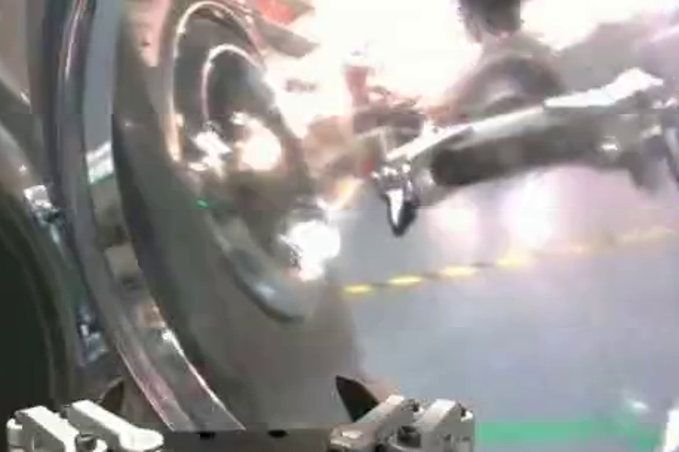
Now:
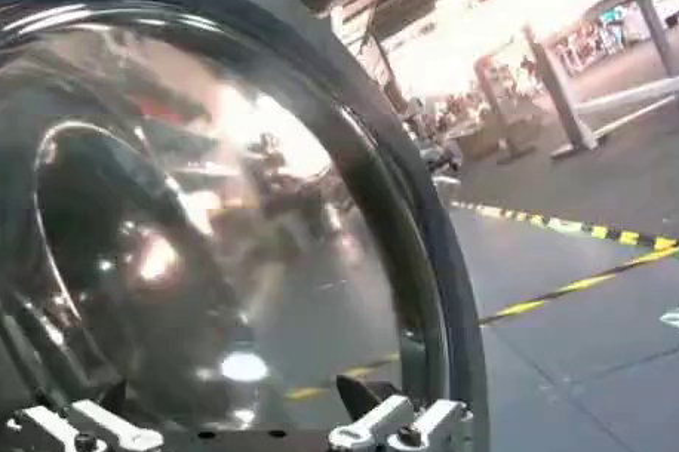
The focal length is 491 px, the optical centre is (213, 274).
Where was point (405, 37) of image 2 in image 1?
out of view
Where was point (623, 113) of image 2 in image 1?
out of view
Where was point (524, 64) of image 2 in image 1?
out of view
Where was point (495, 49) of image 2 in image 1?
out of view
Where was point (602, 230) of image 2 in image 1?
out of view
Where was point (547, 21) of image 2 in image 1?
out of view
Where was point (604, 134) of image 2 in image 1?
out of view
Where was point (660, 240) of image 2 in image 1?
out of view
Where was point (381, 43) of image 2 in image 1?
out of view
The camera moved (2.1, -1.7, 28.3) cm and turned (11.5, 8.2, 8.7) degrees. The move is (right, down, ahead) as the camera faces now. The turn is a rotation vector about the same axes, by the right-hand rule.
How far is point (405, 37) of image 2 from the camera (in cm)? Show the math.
Same point in image 1: out of view, so can't triangulate
Depth by eye ~ 565.0 cm
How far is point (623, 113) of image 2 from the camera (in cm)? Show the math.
Same point in image 1: out of view, so can't triangulate
Depth by eye ~ 342.7 cm
